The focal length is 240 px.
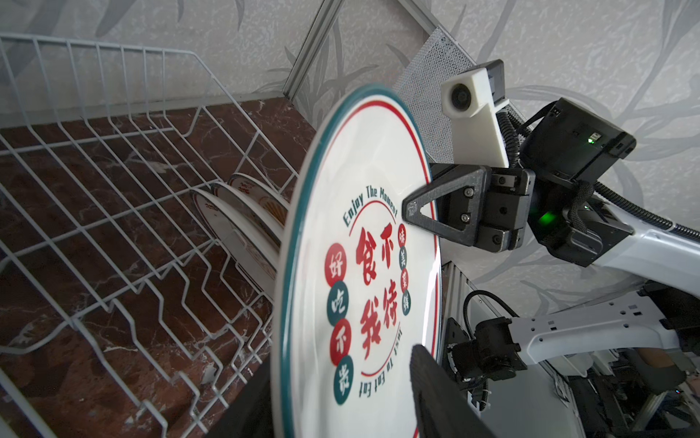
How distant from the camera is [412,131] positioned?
0.17 metres

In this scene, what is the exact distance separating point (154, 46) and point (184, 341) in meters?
0.43

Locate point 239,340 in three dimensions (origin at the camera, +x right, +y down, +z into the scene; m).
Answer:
(-0.145, 0.151, 0.324)

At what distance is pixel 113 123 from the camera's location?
0.38m

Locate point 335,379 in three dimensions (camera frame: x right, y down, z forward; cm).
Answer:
(-0.5, 6.3, 10.3)

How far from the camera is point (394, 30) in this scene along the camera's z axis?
0.62 meters

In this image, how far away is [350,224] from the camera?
0.12m

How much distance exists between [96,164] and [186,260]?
0.17 meters

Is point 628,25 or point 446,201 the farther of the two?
point 628,25

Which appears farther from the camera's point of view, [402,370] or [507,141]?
[507,141]

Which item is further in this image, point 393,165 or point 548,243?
point 548,243

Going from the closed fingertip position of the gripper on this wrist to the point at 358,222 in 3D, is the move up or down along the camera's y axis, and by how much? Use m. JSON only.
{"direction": "up", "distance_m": 0.049}

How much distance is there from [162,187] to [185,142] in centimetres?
10.7

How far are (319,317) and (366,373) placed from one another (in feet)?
0.19

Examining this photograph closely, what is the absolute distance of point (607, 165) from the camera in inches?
9.27

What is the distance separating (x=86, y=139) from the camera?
334mm

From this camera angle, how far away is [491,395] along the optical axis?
56.7cm

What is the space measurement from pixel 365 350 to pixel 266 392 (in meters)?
0.07

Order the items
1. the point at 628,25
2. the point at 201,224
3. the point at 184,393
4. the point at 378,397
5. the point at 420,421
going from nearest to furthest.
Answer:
the point at 420,421, the point at 378,397, the point at 184,393, the point at 201,224, the point at 628,25

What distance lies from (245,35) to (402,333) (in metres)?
0.62

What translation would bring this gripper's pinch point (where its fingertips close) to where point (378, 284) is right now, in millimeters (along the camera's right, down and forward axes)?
(18, -14, 52)

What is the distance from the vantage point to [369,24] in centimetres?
63.3

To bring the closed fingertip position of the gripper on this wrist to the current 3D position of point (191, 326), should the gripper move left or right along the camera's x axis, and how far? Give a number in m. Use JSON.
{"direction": "left", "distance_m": 0.193}

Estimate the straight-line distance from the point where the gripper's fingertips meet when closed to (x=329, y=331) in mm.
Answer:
12

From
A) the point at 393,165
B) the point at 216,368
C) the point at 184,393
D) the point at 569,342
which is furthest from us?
the point at 569,342

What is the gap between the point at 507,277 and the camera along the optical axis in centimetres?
75.1

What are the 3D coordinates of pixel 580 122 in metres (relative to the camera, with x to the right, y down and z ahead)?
(0.213, -0.082, 0.226)
